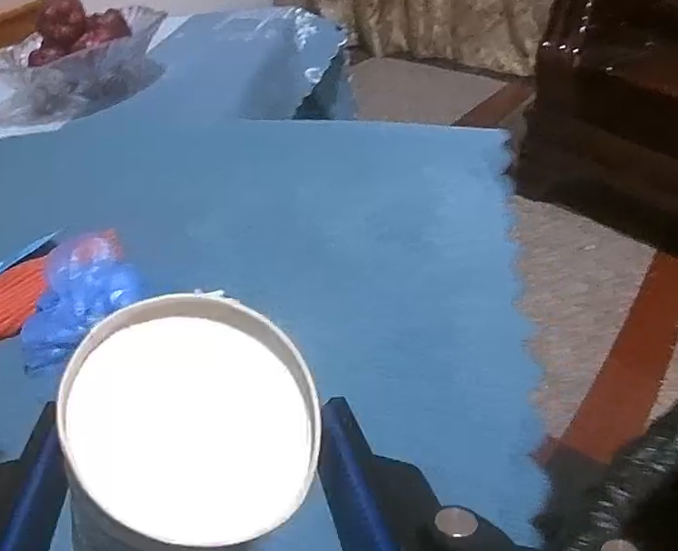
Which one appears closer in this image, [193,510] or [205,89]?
[193,510]

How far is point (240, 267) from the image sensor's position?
39.2cm

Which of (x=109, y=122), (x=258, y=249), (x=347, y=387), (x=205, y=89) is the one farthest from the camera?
(x=205, y=89)

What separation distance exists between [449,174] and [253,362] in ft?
1.229

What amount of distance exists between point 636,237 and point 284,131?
40.94 inches

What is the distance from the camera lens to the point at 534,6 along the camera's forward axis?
1903mm

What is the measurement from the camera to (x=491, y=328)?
33.7 centimetres

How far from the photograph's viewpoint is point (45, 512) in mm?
82

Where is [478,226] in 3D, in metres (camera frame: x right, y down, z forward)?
(0.103, -0.034, 0.416)

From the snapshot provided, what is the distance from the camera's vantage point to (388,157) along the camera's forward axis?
1.593 feet

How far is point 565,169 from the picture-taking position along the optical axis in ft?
4.193

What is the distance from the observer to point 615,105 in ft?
3.686

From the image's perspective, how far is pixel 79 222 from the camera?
0.453m

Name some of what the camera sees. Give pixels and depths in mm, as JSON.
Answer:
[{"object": "white paper cup", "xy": [190, 422], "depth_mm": 108}, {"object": "blue table", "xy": [384, 223], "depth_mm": 424}]

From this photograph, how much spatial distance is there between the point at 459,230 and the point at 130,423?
33.9cm

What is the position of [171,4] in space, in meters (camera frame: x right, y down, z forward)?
(-0.624, -1.093, 2.086)

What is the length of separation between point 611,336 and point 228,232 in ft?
2.796

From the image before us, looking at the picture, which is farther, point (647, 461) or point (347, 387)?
point (347, 387)
